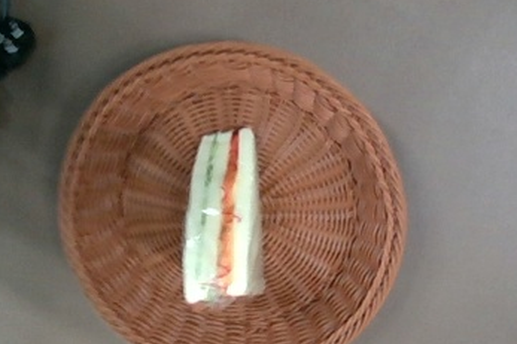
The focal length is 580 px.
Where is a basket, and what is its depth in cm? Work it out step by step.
Location: (324, 304)
Edge pixels: (60, 211), (406, 211)
Size in pixels = 406 - 60 = 346 px
True size: about 29.1 cm
Depth = focal length * true size / size in pixels = 580 * 29.1 / 346 = 48.8 cm
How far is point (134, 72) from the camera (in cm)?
46.1
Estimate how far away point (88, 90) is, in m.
0.524
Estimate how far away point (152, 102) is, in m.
0.489
